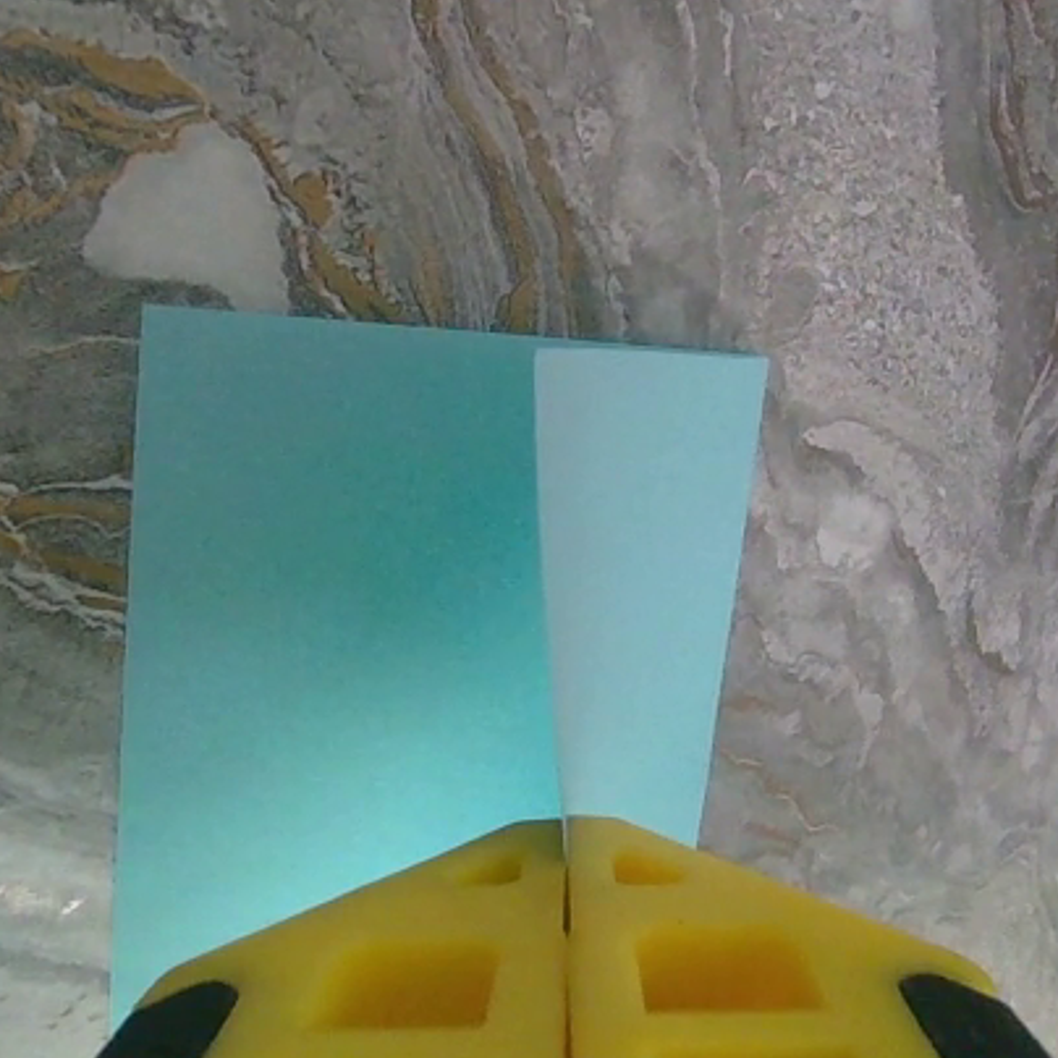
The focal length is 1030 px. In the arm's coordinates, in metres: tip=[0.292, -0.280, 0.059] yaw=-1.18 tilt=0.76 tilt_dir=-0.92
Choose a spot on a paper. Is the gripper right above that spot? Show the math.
Paper: pixel (349, 590)
Going straight down, the gripper lands at: (332, 716)
Offset right in the picture ≈ 0.003 m
Offset up in the picture ≈ 0.015 m
Picture right, in the arm's axes = (cos(yaw), sin(yaw)) = (cos(-1.18), sin(-1.18)) = (0.381, -0.925)
Picture up, in the arm's axes = (-sin(yaw), cos(yaw)) = (0.925, 0.381)
Move = offset right × picture right + offset up × picture up = 0.003 × (0.381, -0.925) + 0.015 × (0.925, 0.381) = (0.015, 0.003) m
Target = tip + move = (0.292, -0.280) + (0.015, 0.003) = (0.307, -0.277) m
Length of the move = √(0.015² + 0.003²) = 0.015 m
Lined up (within 0.02 m)? 0.015 < 0.02, so yes
